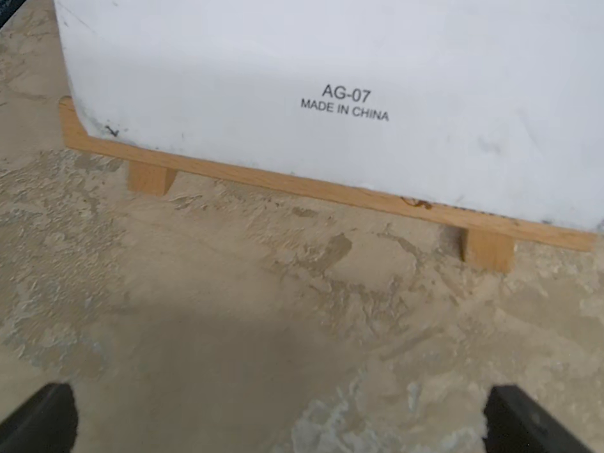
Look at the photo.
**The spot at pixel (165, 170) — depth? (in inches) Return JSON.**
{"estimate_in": 7.6}

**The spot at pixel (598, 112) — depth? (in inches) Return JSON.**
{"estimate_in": 4.3}

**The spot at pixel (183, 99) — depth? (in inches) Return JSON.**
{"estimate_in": 5.0}

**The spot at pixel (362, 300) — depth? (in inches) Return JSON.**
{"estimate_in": 7.1}

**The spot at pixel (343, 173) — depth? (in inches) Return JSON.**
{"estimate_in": 5.2}

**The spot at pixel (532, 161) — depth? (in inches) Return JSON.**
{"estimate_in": 4.7}

